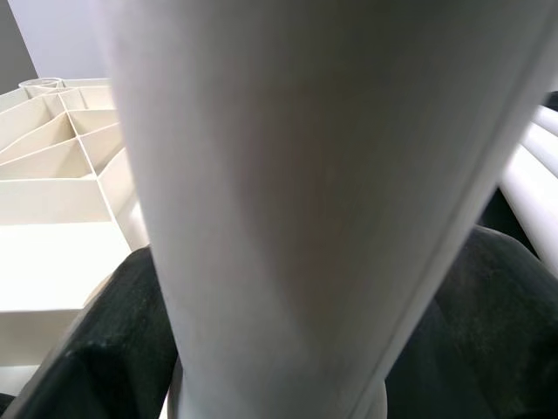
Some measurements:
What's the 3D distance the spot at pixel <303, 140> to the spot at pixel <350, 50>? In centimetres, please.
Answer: 1.2 cm.
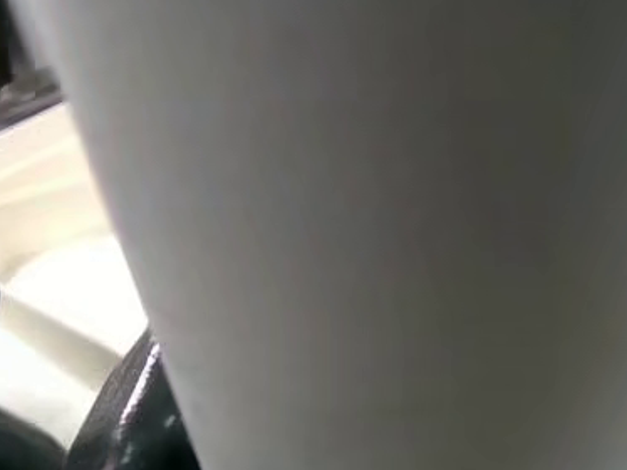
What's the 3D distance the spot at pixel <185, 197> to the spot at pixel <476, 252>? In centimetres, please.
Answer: 2.2 cm.
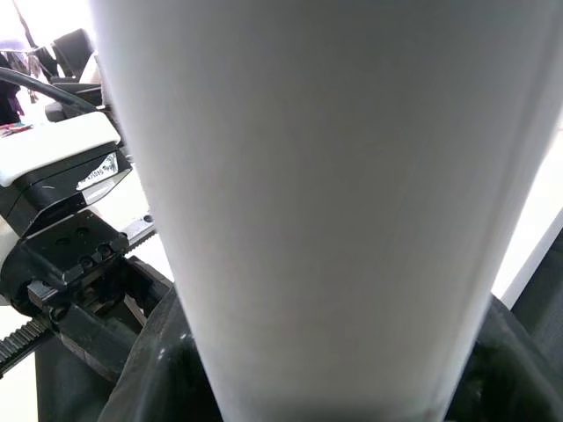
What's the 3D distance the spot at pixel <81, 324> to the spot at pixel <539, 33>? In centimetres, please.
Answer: 15.9 cm.
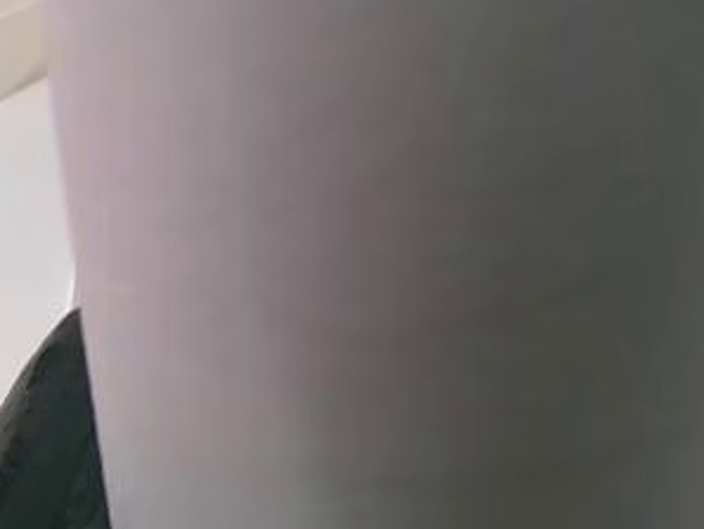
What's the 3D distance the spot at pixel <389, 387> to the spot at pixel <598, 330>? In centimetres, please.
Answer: 1.2 cm.
